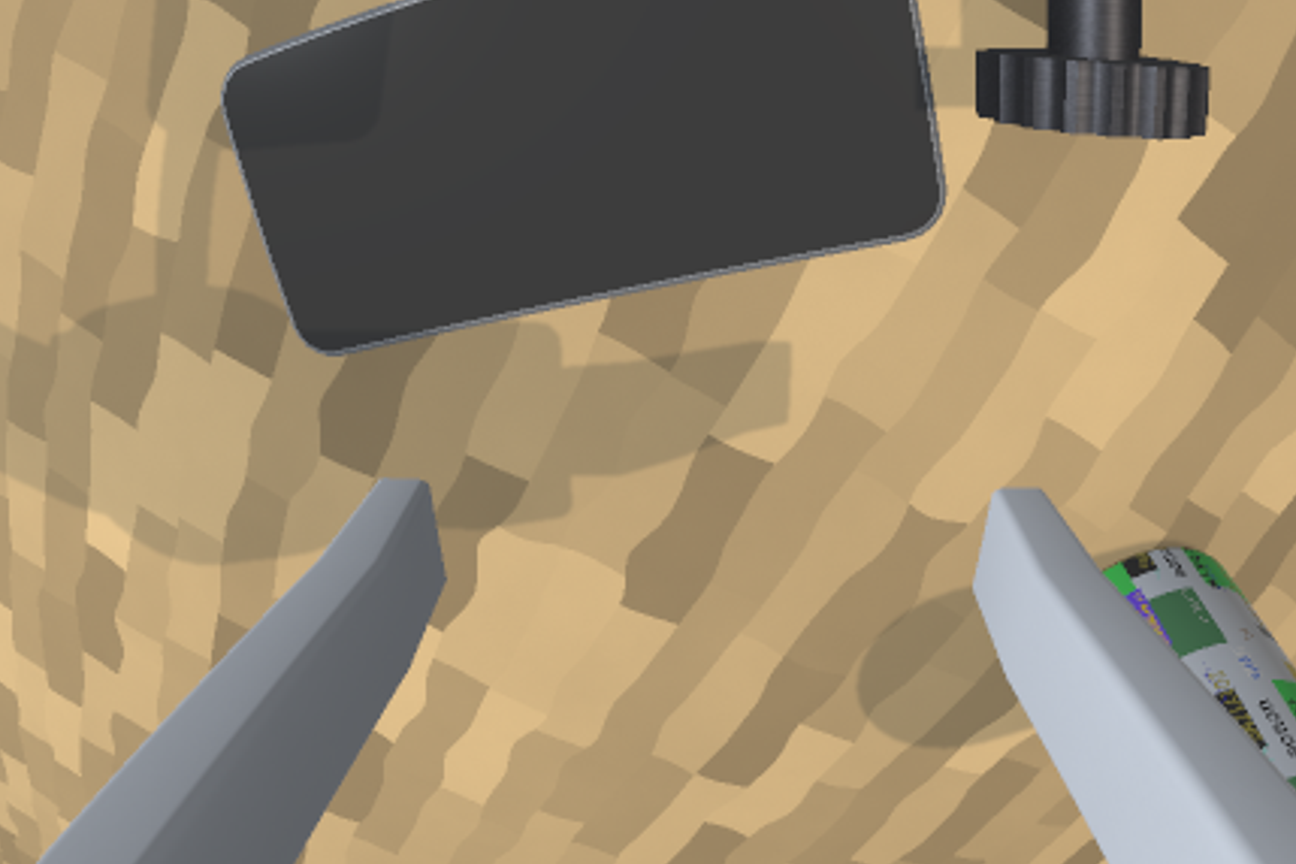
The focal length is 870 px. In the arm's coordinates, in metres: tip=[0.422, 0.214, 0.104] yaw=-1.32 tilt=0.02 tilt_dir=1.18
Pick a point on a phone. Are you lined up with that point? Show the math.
Phone: at (593, 125)
Where the gripper would land: (716, 358)
Error right in the image ≈ -0.027 m
Error up in the image ≈ 0.056 m
Image right, in the arm's axes = (cos(yaw), sin(yaw)) = (cos(-1.32), sin(-1.32)) = (0.248, -0.969)
Image up, in the arm's axes = (-sin(yaw), cos(yaw)) = (0.969, 0.248)
Move = error right × image right + error up × image up = -0.027 × (0.248, -0.969) + 0.056 × (0.969, 0.248) = (0.048, 0.040) m
Goal = tip + move = (0.422, 0.214) + (0.048, 0.040) = (0.470, 0.254) m
Length of the move = √(0.048² + 0.040²) = 0.062 m
Lined up (within 0.02 m)? 0.062 ≥ 0.02, so no
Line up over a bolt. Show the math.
Bolt: at (1092, 1)
Where the gripper would land: (716, 358)
Error right in the image ≈ 0.069 m
Error up in the image ≈ 0.088 m
Image right, in the arm's axes = (cos(yaw), sin(yaw)) = (cos(-1.32), sin(-1.32)) = (0.248, -0.969)
Image up, in the arm's axes = (-sin(yaw), cos(yaw)) = (0.969, 0.248)
Move = error right × image right + error up × image up = 0.069 × (0.248, -0.969) + 0.088 × (0.969, 0.248) = (0.102, -0.045) m
Goal = tip + move = (0.422, 0.214) + (0.102, -0.045) = (0.524, 0.169) m
Length of the move = √(0.102² + (-0.045)²) = 0.111 m
Lined up already (within 0.02 m)? 0.111 ≥ 0.02, so no
